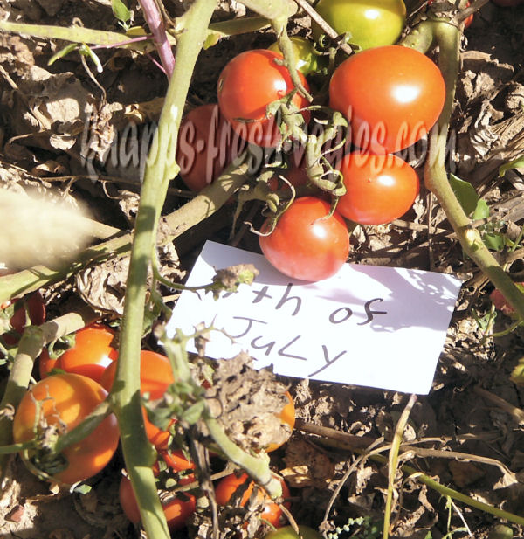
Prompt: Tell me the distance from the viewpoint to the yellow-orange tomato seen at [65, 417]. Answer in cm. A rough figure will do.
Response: 46

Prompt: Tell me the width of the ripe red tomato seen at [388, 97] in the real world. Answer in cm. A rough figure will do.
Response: 6

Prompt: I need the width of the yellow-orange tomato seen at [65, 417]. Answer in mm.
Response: 52

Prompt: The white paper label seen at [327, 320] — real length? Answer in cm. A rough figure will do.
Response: 16

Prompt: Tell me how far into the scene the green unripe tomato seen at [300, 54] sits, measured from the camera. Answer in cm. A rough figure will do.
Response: 54

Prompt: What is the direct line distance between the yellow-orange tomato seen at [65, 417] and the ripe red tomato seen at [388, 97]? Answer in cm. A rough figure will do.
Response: 23

